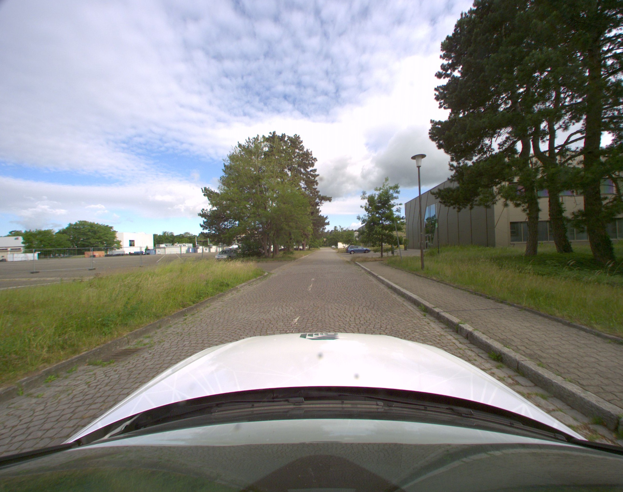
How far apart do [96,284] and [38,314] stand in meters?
2.96

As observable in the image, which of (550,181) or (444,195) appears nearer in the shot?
(550,181)

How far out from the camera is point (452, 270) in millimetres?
8966

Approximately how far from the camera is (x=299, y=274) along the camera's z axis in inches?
521

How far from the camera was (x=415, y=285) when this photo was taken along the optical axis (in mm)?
7959

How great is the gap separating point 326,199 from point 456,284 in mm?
31701

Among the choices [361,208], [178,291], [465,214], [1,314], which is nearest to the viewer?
[1,314]

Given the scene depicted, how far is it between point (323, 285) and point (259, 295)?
2.42 metres

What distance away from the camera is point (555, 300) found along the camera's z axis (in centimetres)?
471

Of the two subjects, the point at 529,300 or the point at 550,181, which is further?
the point at 550,181

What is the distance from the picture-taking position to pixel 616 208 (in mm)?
7746

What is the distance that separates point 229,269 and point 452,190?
45.4ft

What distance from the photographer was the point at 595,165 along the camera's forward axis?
812cm

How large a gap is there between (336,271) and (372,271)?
7.62ft

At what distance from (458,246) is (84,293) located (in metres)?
30.0

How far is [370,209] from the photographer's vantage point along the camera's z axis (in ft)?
75.2

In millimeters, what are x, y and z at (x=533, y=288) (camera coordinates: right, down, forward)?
(4862, 964, 5210)

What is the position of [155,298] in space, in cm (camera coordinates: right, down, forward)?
(-407, 135, 590)

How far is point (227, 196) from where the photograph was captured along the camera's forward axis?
23.5 m

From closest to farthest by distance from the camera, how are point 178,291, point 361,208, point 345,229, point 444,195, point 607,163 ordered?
point 178,291 < point 607,163 < point 444,195 < point 361,208 < point 345,229

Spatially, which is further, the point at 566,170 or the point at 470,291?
the point at 566,170

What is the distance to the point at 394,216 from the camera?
78.1ft

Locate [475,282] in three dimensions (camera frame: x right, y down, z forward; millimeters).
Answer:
(4888, 1153, 7142)
